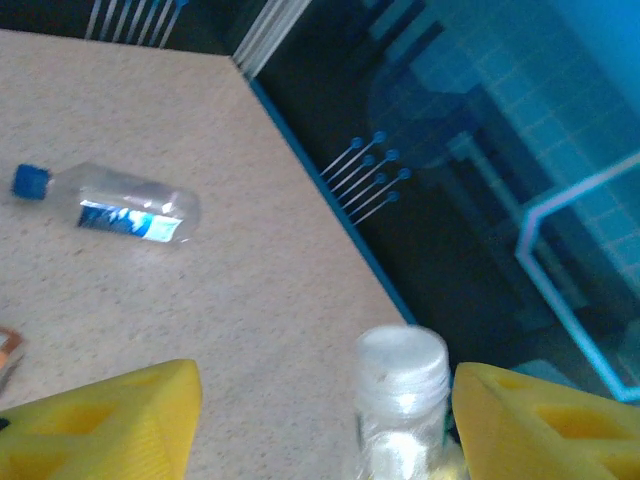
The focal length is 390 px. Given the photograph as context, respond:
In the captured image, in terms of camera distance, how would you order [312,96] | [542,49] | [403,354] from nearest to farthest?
[403,354], [542,49], [312,96]

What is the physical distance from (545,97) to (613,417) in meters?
0.531

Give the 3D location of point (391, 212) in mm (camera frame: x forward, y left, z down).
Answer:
(659, -121, -45)

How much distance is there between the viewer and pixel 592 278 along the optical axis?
0.517 meters

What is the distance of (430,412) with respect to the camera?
0.519 ft

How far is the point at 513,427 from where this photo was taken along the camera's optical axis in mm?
65

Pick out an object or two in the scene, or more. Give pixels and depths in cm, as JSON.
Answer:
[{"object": "white cap", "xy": [402, 365], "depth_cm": 15.5}]

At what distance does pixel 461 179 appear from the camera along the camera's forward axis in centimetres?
57.8

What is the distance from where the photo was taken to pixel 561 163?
50.0cm

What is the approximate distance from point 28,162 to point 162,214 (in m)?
0.141

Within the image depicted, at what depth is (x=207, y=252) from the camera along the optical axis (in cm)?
46.7

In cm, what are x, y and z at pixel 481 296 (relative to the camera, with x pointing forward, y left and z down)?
(60.9, -25.4, 9.0)

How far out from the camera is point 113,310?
1.201ft

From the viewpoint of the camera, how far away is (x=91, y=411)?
71 mm

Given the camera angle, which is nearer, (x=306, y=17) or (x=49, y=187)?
(x=49, y=187)

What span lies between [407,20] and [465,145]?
0.199 metres

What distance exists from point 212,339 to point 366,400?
11.50 inches

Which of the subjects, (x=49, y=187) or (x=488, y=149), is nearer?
(x=49, y=187)
